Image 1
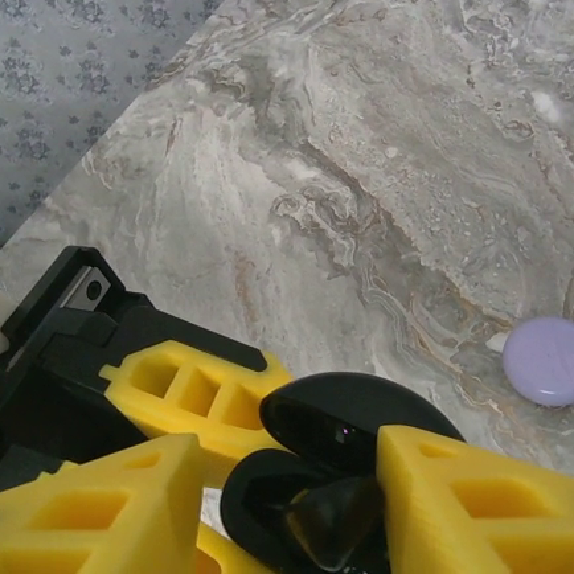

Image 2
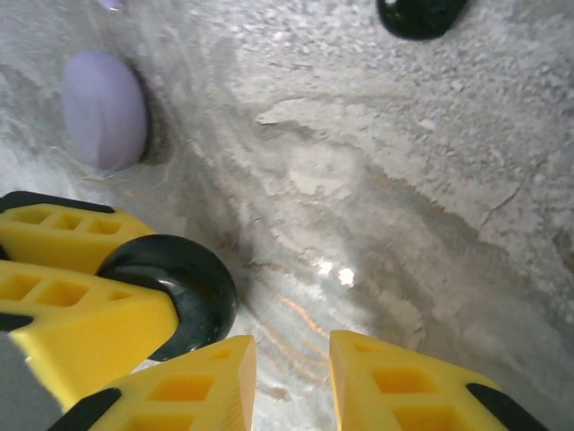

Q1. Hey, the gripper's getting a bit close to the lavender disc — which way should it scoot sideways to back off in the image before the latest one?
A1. Left.

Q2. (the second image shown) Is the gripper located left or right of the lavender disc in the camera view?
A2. Right.

